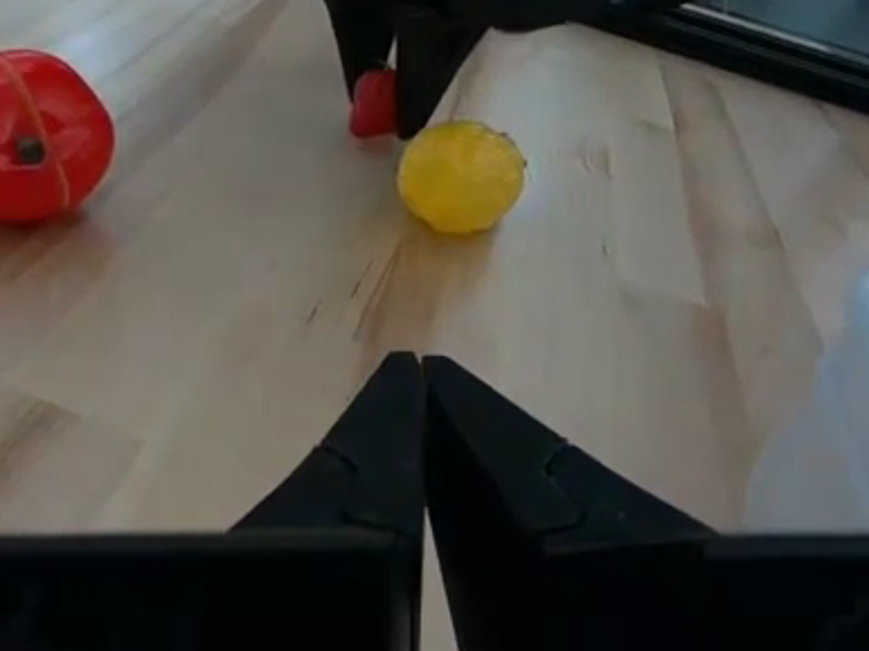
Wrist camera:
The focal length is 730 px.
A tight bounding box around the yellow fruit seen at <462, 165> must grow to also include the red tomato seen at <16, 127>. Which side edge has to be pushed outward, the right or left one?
left

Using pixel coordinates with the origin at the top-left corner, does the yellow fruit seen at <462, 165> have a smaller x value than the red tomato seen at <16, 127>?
no

